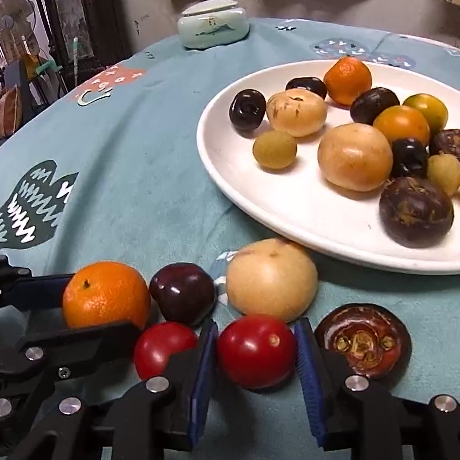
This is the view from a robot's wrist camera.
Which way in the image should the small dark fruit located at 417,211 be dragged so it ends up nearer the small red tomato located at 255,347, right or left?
left
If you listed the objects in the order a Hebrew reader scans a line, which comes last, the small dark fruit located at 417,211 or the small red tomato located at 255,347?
the small red tomato
